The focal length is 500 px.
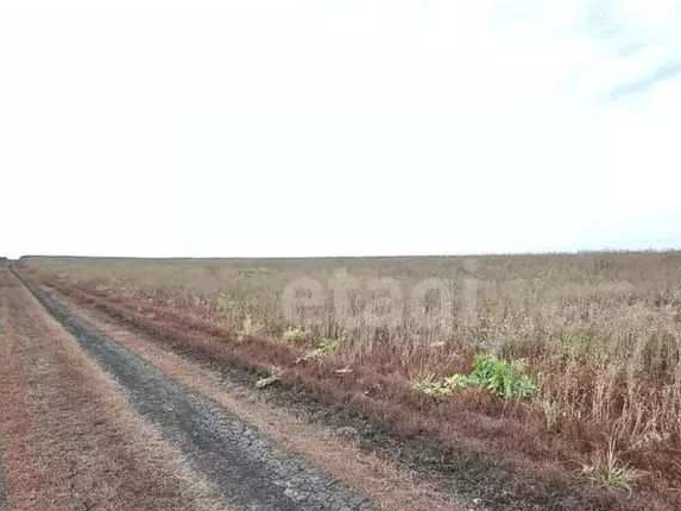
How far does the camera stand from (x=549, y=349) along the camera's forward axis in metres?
7.92

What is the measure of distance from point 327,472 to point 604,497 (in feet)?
8.05

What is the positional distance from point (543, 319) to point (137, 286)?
23.3m

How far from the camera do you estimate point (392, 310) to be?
11.3 m

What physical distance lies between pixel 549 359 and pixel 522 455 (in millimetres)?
3220

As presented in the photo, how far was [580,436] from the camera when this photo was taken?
193 inches

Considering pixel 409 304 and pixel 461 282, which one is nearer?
pixel 409 304

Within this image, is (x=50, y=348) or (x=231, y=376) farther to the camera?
(x=50, y=348)

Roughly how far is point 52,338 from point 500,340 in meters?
10.6

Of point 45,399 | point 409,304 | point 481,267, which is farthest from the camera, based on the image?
point 481,267

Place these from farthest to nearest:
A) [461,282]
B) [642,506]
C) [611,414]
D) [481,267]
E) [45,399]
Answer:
[481,267]
[461,282]
[45,399]
[611,414]
[642,506]

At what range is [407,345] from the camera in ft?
30.1

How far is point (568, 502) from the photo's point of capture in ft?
12.4

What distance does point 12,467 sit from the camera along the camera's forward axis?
5.17 meters

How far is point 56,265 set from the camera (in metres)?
66.8

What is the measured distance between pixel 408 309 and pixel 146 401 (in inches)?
250

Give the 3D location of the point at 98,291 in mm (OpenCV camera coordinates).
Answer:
(-11570, 1949, 25255)

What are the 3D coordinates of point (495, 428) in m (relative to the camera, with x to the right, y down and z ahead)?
(1.72, 1.93, 5.23)

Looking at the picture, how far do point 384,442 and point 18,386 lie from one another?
20.6ft

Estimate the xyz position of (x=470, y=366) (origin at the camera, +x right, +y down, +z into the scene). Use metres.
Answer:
(2.10, 1.81, 7.72)

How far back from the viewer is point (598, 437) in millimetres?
4812

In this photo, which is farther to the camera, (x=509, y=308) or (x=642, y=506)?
(x=509, y=308)

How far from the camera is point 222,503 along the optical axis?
4162mm
